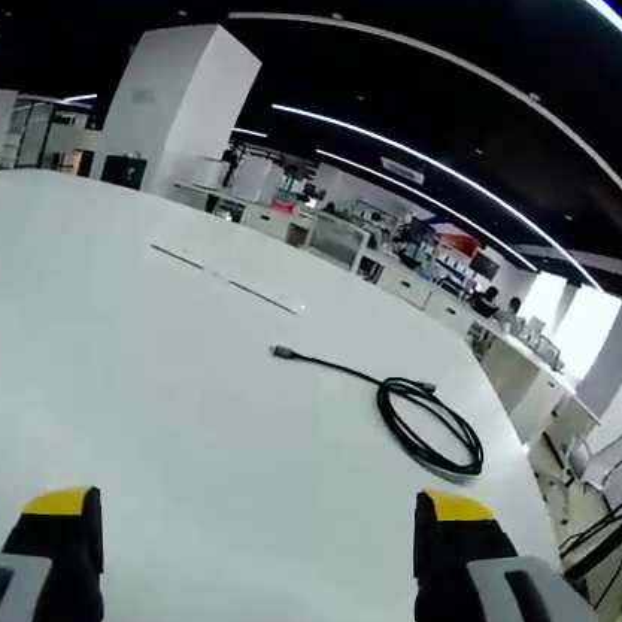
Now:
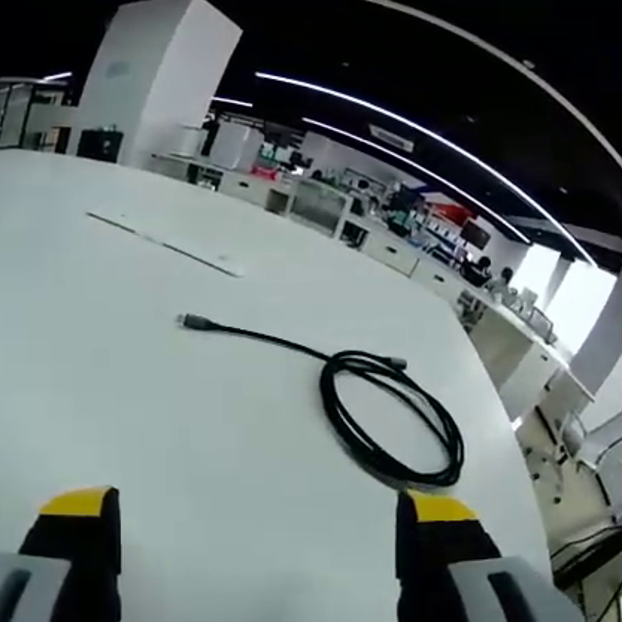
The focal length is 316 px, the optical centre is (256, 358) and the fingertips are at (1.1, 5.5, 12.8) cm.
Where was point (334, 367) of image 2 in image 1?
[388, 390]
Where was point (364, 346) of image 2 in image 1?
[402, 374]
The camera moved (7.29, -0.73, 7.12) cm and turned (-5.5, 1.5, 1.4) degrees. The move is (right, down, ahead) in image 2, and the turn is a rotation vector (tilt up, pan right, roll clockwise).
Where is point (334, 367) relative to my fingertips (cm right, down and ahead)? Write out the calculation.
Match in image 1: (388, 390)
Lens distortion: too large to triangulate
Depth by eye ≈ 27.4 cm
Right of the camera ≈ 6.9 cm
Down from the camera ≈ 0.9 cm
Offset = (right, down, depth) - fingertips = (6.9, 0.9, 27.4) - (1.1, 5.5, 12.8) = (5.8, -4.6, 14.6) cm
Is that point where the fingertips would close? no
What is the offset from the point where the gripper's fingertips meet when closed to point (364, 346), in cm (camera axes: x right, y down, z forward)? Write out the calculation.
Match in image 1: (402, 374)
Lens distortion: too large to triangulate
Depth by eye ≈ 35.5 cm
Right of the camera ≈ 12.7 cm
Down from the camera ≈ -1.3 cm
Offset = (right, down, depth) - fingertips = (12.7, -1.3, 35.5) - (1.1, 5.5, 12.8) = (11.6, -6.8, 22.7) cm
Is that point where the fingertips would close? no
